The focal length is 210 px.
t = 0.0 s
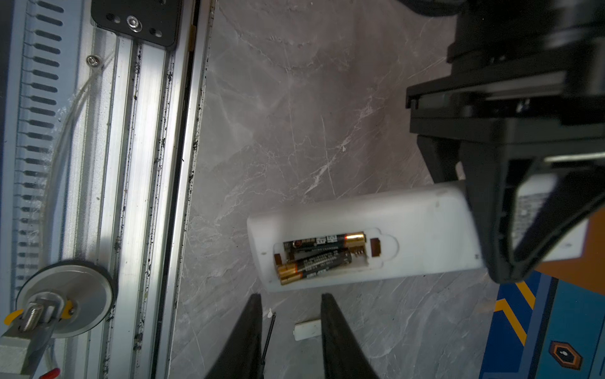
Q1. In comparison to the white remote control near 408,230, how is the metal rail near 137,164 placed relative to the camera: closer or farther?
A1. Farther.

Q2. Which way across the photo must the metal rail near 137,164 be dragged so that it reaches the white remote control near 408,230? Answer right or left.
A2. Right.

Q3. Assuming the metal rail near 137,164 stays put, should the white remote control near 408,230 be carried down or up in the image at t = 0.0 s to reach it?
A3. Up.

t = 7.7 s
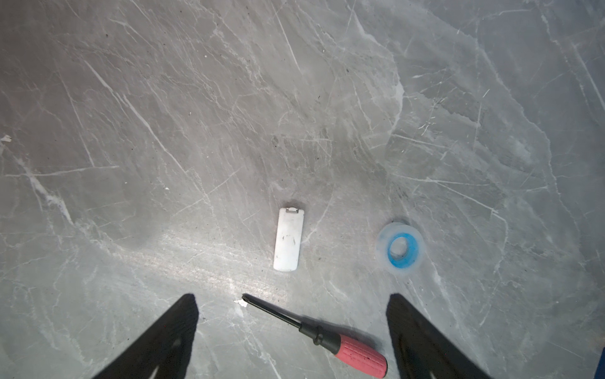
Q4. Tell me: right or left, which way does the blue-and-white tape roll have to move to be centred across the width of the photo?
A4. Left.

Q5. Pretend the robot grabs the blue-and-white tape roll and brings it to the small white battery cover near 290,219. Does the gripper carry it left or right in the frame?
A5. Left.

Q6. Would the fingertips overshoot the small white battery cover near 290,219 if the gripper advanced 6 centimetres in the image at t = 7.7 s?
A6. No.

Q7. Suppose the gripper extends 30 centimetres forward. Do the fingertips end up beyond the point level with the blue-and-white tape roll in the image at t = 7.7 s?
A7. Yes.

